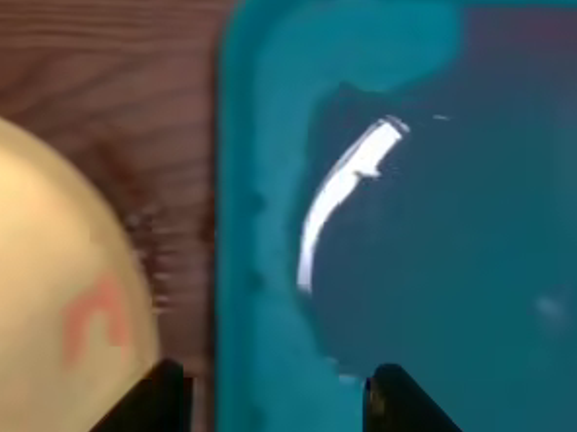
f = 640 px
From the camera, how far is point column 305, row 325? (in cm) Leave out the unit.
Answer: 24.9
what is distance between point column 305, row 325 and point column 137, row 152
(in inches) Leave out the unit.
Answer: 3.7
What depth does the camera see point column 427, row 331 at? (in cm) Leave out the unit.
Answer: 25.6
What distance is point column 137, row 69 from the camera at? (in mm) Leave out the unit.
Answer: 249
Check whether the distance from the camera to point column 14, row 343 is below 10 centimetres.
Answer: no
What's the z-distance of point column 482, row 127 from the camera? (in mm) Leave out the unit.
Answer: 265
